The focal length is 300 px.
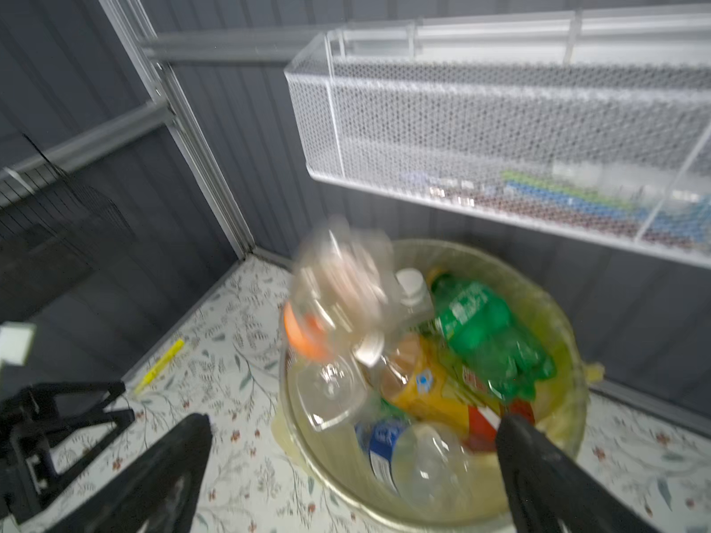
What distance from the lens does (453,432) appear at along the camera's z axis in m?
0.25

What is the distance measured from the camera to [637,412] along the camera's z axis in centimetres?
45.8

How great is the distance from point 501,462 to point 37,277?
1.951 ft

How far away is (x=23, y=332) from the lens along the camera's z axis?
0.26 meters

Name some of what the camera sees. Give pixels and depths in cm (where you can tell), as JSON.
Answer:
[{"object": "orange cap", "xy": [303, 334]}, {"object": "blue label", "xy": [385, 436], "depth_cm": 25.7}, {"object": "yellow label", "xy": [424, 382], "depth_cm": 25.8}, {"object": "yellow marker", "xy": [160, 364], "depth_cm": 63.5}]

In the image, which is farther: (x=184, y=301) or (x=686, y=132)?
(x=184, y=301)

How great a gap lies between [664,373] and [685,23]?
44.7 cm

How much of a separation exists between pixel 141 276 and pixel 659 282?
0.87m

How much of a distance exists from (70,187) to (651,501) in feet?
3.13

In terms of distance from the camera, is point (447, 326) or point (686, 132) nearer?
point (686, 132)

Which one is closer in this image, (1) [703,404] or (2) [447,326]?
(2) [447,326]

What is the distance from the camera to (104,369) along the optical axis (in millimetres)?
623

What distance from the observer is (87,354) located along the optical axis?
1.927ft

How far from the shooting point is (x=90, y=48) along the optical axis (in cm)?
48.6

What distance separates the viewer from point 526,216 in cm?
26.1

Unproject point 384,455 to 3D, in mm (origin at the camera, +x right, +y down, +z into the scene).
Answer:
(24, 146, 250)

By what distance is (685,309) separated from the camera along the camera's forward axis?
0.37 m

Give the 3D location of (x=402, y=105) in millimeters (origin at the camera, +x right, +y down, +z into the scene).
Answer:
(44, -140, 275)
